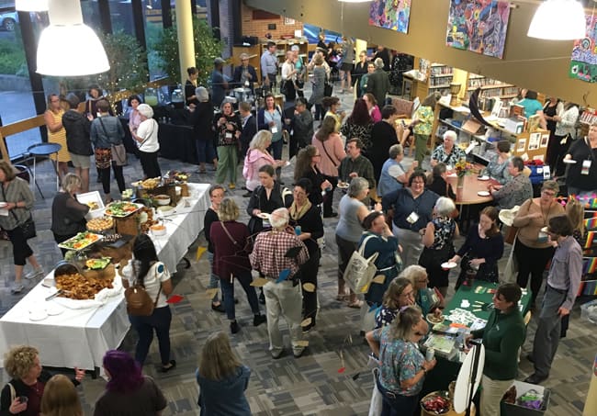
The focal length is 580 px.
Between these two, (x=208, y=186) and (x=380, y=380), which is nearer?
(x=380, y=380)

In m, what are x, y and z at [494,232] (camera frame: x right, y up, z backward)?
(1.67, -0.21, -4.96)

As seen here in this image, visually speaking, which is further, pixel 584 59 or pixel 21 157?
pixel 21 157

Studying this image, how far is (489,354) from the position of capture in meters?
3.92

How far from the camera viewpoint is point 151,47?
507 inches

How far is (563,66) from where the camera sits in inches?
254

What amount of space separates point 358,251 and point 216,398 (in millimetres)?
1962

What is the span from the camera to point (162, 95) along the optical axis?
1120cm

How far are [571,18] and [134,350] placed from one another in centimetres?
455

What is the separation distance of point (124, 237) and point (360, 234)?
2338 mm

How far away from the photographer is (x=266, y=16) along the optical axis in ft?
55.9

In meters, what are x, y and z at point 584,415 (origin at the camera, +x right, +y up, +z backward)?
(2.03, -1.48, -4.15)

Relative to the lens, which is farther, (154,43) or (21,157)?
(154,43)

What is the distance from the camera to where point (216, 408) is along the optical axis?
3.51 metres

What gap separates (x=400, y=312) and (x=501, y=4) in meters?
5.03

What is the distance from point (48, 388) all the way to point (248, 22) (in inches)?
594

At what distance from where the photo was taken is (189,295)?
6.30 m

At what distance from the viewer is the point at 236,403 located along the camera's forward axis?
11.6 ft

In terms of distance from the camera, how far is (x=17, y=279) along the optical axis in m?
6.34

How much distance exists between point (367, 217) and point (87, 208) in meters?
2.90

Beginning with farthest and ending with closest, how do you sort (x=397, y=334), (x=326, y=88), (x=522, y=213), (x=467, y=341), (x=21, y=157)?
1. (x=326, y=88)
2. (x=21, y=157)
3. (x=522, y=213)
4. (x=467, y=341)
5. (x=397, y=334)

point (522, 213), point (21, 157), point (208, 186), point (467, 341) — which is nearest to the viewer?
point (467, 341)

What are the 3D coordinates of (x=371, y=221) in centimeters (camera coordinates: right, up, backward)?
(62, -12, -493)
